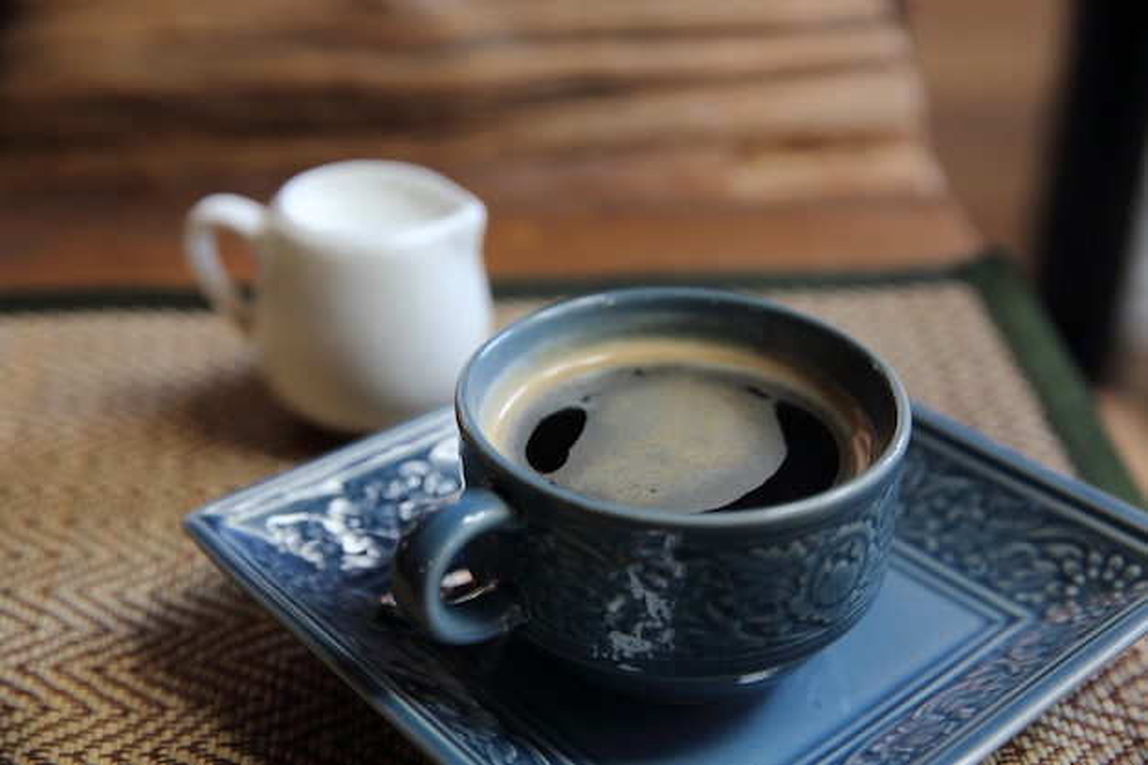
Please identify which of the white ceramic creamer pitcher and the cup handle at pixel (435, 565) is nearest the camera.
That's the cup handle.

Please identify which of pixel (87, 290) and pixel (681, 626) is nearest the camera.
That's pixel (681, 626).

Can you tell how far pixel (173, 294) is from the camera in mm? A rough figure will do.
I'd estimate 580 millimeters.

If you stretched a string from the cup handle at pixel (435, 565) straight to the white ceramic creamer pitcher at pixel (353, 288), how long would it be in mm? A rough figure will do.
approx 154 millimeters

Say how far pixel (87, 290) is from pixel (332, 193). (Unit: mm) A rough figure will do.
Looks like 102 millimeters.

Has pixel (332, 193) got more than 1000 millimeters of space between it and the camera?
No

